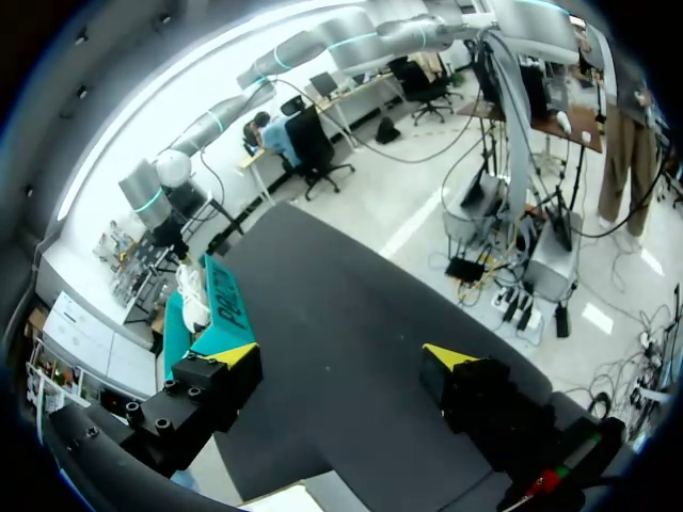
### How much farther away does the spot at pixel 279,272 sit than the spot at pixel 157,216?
11.0 in

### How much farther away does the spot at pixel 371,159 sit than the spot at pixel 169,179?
82.3 in

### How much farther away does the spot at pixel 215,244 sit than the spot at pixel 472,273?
64.5 in

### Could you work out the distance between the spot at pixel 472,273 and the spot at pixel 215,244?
114.0 in

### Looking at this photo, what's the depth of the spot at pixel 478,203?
39.4 in

